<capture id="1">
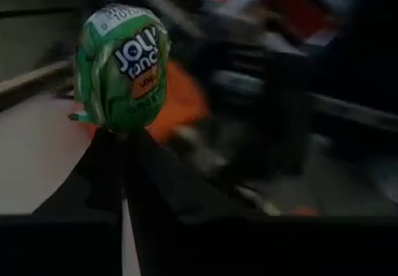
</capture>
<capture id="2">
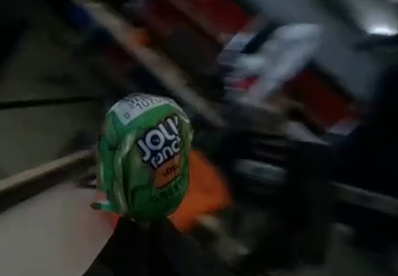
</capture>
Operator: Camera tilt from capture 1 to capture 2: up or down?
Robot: up
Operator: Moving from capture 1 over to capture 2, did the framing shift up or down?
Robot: up
